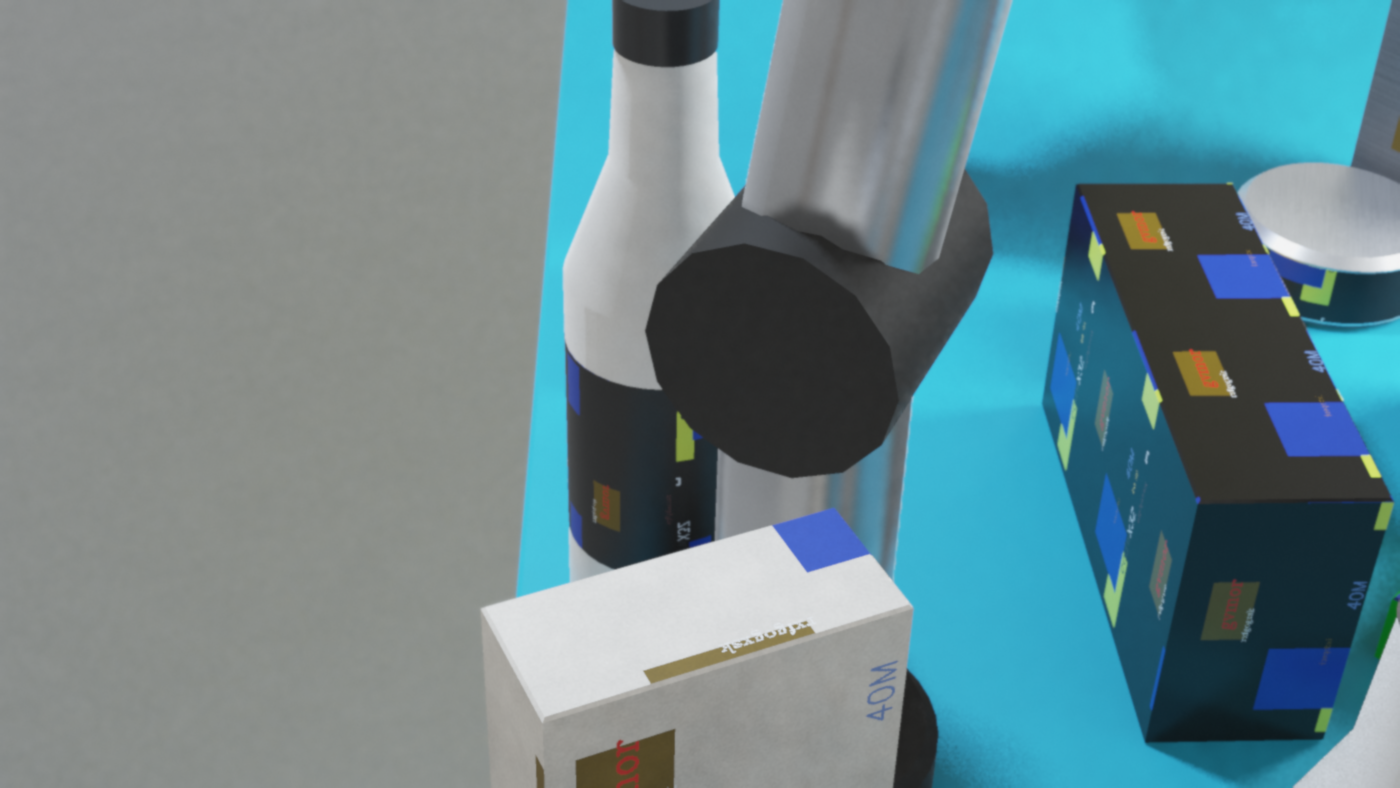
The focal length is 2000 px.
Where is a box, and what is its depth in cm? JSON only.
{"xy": [1208, 466], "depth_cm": 59.4}
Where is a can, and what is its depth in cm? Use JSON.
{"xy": [1331, 240], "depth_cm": 82.3}
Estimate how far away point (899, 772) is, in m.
0.582
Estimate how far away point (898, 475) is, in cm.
52.9
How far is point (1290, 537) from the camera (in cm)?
59.0
